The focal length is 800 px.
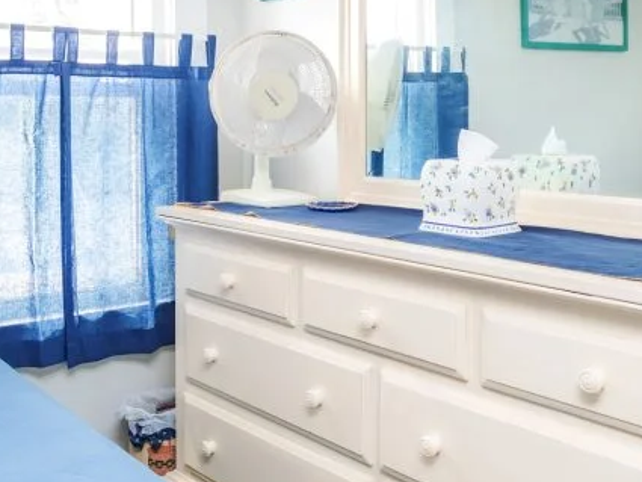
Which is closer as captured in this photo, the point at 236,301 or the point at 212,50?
the point at 236,301

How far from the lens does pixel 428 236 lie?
1.93 metres

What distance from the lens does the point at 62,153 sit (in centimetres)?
257

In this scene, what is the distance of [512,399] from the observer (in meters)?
1.70

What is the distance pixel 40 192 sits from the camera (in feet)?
8.37

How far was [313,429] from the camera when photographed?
2127 millimetres

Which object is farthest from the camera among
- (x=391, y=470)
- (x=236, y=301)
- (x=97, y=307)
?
(x=97, y=307)

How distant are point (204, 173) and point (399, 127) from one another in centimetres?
79

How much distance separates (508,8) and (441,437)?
1141 millimetres

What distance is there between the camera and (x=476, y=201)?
6.46ft

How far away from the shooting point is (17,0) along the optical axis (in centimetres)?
248

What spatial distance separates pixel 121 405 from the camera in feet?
9.46

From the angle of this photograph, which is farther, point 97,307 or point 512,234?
point 97,307

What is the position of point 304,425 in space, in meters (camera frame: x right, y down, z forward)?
(-0.06, 0.47, 2.15)

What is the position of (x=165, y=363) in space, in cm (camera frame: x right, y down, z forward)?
(-59, 45, 301)

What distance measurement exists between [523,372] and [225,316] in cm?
100

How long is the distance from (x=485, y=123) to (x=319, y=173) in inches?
31.1

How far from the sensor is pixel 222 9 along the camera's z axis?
300 centimetres

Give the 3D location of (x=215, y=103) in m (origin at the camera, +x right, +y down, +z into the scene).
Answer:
(-0.35, -0.45, 2.55)

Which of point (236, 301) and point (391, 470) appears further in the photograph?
point (236, 301)

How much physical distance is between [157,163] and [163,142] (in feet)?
0.27

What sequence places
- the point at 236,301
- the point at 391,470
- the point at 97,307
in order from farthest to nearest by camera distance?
the point at 97,307, the point at 236,301, the point at 391,470

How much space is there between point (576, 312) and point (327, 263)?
655 mm
